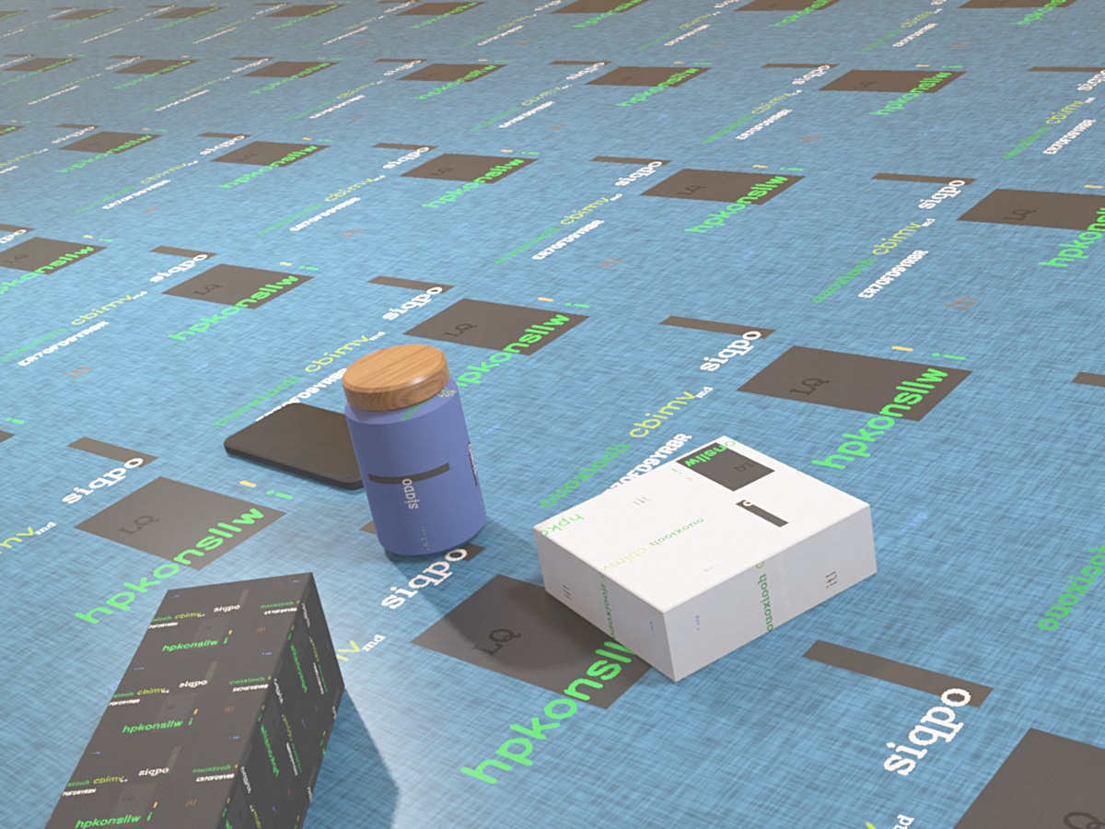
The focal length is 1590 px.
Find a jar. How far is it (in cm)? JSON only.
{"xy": [413, 450], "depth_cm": 87.9}
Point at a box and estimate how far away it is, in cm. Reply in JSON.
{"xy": [705, 554], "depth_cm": 78.3}
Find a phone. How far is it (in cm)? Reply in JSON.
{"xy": [301, 444], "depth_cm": 106.5}
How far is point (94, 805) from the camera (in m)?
0.640
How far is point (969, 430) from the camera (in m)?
0.933
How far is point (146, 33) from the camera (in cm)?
268.6
